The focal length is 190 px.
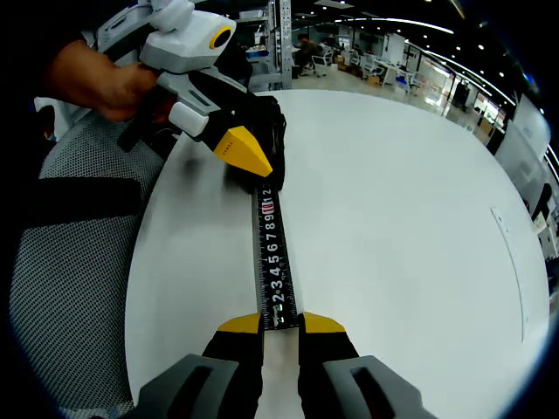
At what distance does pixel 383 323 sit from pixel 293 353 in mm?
74

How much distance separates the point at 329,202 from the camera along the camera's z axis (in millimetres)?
181

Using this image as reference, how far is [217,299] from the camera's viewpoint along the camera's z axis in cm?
13.2

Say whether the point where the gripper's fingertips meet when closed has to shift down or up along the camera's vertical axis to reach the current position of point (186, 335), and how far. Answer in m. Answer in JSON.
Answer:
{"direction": "down", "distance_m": 0.031}

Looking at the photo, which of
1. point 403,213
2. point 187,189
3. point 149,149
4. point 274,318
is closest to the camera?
point 274,318

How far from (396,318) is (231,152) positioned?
0.196 metres

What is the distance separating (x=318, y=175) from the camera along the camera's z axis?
20.2 cm

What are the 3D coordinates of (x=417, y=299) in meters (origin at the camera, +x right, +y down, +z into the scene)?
(0.122, 0.070, 0.122)

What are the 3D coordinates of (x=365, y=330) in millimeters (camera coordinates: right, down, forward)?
(65, 84, 115)

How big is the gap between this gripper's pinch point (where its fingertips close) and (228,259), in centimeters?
6.3

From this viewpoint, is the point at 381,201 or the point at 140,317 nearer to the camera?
the point at 140,317

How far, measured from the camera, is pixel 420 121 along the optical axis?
1.074 ft

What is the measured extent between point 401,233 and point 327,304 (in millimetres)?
103

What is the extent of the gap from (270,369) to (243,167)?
16.4 centimetres

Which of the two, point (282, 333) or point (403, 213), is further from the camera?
point (403, 213)

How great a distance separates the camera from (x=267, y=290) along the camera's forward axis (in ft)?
0.383

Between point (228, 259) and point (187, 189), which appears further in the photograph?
point (187, 189)

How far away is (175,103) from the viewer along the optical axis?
106 millimetres

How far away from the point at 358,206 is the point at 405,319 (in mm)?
120

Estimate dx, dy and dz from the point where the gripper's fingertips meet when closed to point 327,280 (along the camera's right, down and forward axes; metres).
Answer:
(0.032, -0.015, 0.014)

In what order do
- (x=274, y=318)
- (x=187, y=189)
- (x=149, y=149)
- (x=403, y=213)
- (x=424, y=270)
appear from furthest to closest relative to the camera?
(x=149, y=149), (x=187, y=189), (x=403, y=213), (x=424, y=270), (x=274, y=318)

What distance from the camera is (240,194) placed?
0.623ft

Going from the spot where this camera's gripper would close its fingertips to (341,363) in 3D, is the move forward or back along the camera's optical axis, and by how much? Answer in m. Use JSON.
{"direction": "back", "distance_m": 0.072}

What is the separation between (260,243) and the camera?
0.445 feet

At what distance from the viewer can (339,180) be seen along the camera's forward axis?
0.645ft

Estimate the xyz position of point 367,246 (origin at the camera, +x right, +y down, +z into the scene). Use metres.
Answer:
(0.077, 0.023, 0.153)

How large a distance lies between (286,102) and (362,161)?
0.256 m
